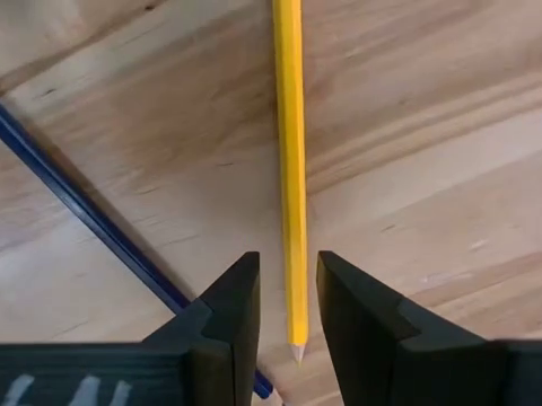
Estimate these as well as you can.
Reading across the image the way English is read, which one comes later, the yellow pencil located at (287,169) or the dark pencil located at (60,186)?
the yellow pencil
As a shutter curtain closes across the frame starting from the right, which is hidden last, the yellow pencil located at (287,169) or the dark pencil located at (60,186)?
the dark pencil
